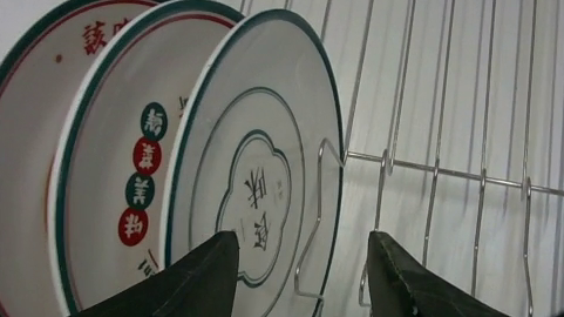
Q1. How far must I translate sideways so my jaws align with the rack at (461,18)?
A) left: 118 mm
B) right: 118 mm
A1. B) right: 118 mm

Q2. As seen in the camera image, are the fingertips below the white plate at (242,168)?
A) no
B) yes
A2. B) yes

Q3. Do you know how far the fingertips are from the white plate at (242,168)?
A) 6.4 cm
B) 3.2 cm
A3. A) 6.4 cm

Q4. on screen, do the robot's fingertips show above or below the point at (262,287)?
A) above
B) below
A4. A) above

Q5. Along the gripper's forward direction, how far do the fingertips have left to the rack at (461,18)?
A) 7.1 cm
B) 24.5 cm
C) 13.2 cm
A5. B) 24.5 cm

